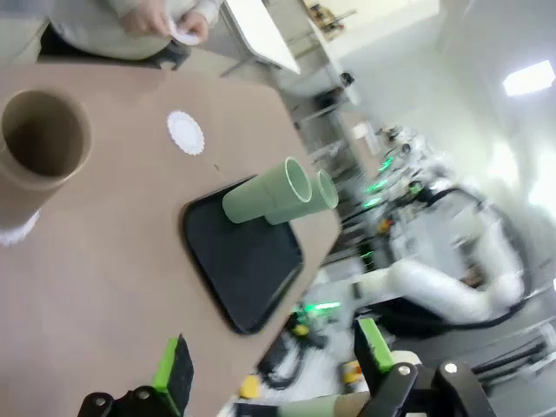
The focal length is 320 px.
Input: camera to the tan cup at (45, 132) distance pls
Roughly is fine. Use a full sentence.
Output: The distance between the lens and the tan cup at (45, 132) is 219 millimeters.
Input: I'd like to know the width of the green cup at (281, 188). Roughly is fine. Use a full sentence.
Output: Width-wise, the green cup at (281, 188) comes in at 71 millimeters.
Input: Can you estimate how long the green cup at (281, 188) is? Roughly is fine. Use a full sentence.
Output: Measured along its longest side, the green cup at (281, 188) is about 167 millimeters.
